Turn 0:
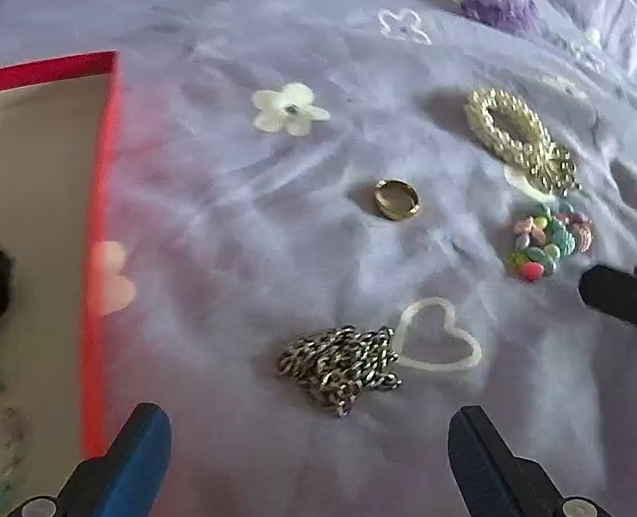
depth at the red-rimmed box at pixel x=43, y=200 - 20.1 cm.
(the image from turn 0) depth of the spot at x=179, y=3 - 30.2 cm.
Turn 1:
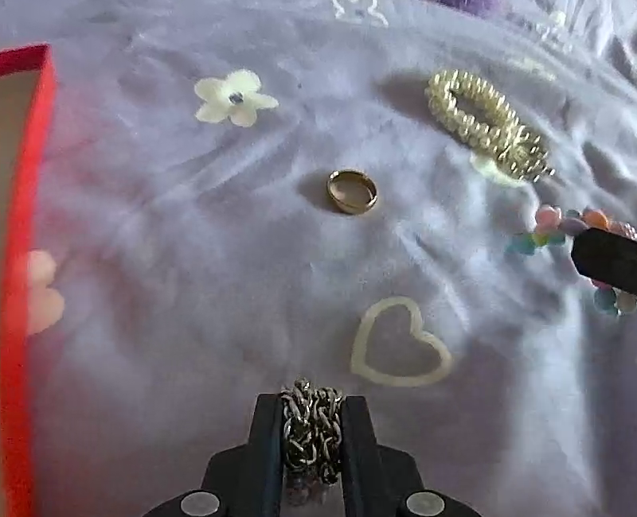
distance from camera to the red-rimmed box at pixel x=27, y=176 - 16.2 cm.
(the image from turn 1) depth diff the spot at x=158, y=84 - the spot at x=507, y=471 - 9.7 cm.
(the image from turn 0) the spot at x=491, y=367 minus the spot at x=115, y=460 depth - 10.1 cm.
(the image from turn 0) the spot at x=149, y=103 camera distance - 25.4 cm.
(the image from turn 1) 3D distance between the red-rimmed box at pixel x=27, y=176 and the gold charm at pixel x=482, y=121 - 24.4 cm.
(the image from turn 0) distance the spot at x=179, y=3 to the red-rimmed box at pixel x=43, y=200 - 18.4 cm.
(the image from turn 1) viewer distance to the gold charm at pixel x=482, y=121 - 27.7 cm.
